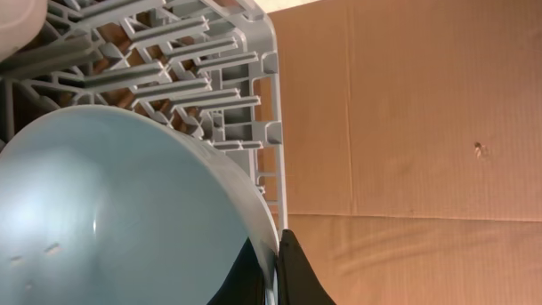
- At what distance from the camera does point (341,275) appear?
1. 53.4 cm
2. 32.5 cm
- 1
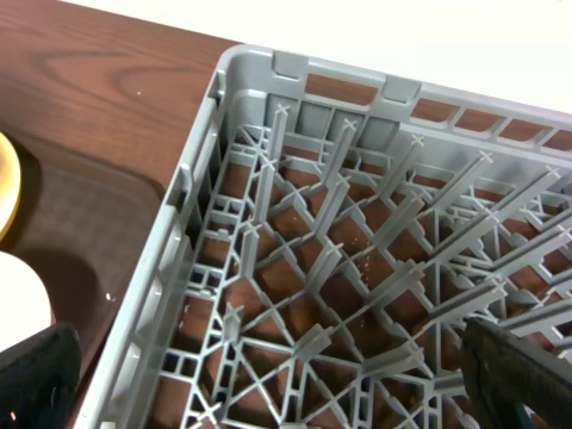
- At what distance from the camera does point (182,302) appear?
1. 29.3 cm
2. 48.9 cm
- 1
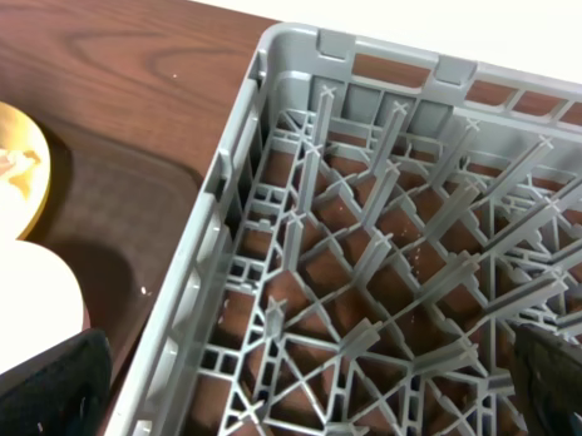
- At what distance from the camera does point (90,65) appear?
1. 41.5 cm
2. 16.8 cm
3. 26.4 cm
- 1
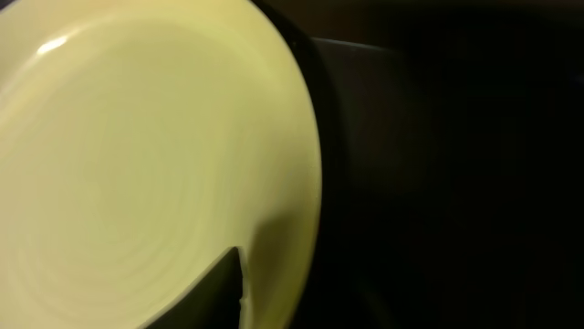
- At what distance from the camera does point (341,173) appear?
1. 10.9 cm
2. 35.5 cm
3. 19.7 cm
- 1
